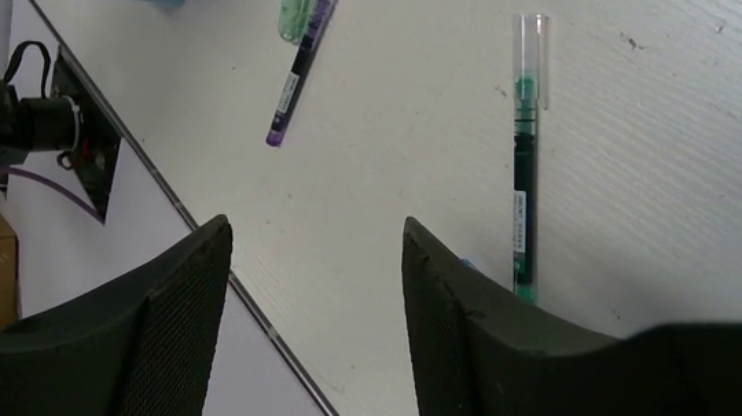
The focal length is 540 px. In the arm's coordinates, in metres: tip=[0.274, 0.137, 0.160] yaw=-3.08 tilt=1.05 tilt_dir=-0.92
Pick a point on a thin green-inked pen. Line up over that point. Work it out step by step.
Thin green-inked pen: at (532, 28)
Where the gripper would land: (544, 185)
Error right in the image ≈ -0.006 m
Error up in the image ≈ 0.074 m
Image right, in the arm's axes = (cos(yaw), sin(yaw)) = (cos(-3.08), sin(-3.08)) = (-0.998, -0.062)
Image up, in the arm's axes = (-sin(yaw), cos(yaw)) = (0.062, -0.998)
Move = error right × image right + error up × image up = -0.006 × (-0.998, -0.062) + 0.074 × (0.062, -0.998) = (0.011, -0.073) m
Goal = tip + move = (0.274, 0.137) + (0.011, -0.073) = (0.285, 0.064) m
Distance to move = √(0.011² + (-0.073)²) = 0.074 m
Lined up before moving (within 0.02 m)? 0.074 ≥ 0.02, so no
